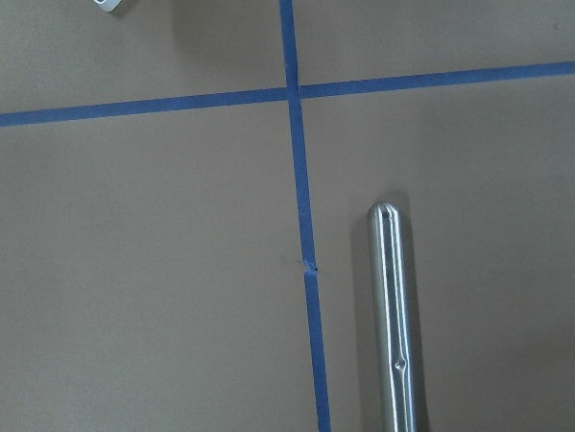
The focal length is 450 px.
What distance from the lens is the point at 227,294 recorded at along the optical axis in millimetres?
349

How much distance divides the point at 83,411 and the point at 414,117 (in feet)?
1.136

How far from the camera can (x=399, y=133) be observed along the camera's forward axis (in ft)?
1.131

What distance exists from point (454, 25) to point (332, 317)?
0.244 m

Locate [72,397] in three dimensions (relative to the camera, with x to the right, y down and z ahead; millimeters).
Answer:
(-170, 144, 352)

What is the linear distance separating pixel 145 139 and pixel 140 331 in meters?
0.150

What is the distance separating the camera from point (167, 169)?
0.348 meters

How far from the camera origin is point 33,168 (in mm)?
349

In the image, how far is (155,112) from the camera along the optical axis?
347 mm

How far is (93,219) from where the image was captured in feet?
1.146

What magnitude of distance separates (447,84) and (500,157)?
7.0cm

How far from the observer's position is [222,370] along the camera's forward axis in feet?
1.149

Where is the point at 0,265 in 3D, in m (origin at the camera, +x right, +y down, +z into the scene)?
(-0.224, 0.039, 0.351)

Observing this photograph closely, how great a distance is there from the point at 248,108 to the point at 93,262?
0.556 ft

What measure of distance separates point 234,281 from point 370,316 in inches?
4.30

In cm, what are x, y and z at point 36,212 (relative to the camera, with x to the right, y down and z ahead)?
(-19.5, -0.3, 35.0)

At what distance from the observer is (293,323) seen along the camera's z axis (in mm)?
349

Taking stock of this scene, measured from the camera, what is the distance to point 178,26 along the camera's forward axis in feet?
1.132
